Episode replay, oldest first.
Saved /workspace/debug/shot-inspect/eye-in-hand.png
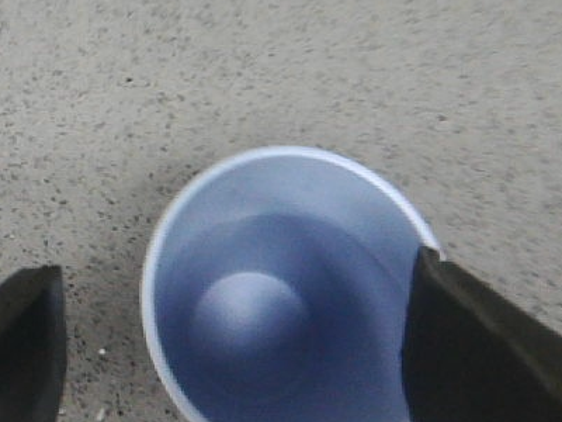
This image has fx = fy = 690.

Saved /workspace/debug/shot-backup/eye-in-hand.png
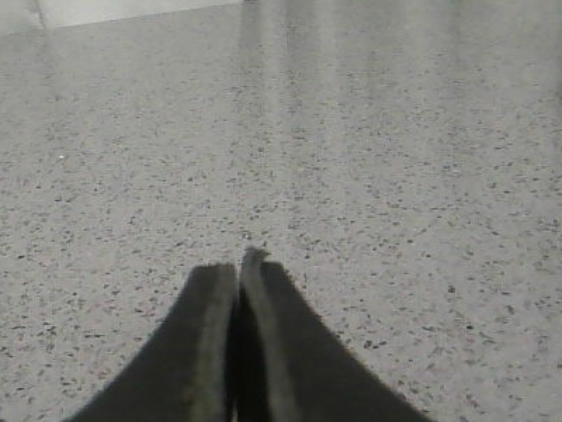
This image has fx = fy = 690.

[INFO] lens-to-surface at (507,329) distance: 23 cm
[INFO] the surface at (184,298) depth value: 10 cm
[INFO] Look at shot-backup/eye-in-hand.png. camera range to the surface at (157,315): 26 cm
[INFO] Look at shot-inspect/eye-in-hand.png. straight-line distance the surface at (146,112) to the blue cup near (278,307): 10 cm
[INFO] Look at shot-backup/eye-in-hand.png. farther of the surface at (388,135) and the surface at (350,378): the surface at (388,135)
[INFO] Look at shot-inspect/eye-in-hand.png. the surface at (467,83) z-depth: 33 cm
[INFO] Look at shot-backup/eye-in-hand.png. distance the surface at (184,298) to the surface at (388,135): 27 cm
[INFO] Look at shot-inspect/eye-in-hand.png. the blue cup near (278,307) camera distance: 28 cm
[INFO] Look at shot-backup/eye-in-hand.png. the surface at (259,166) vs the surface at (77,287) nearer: the surface at (77,287)
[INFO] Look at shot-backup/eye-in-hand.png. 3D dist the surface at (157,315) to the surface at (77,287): 4 cm
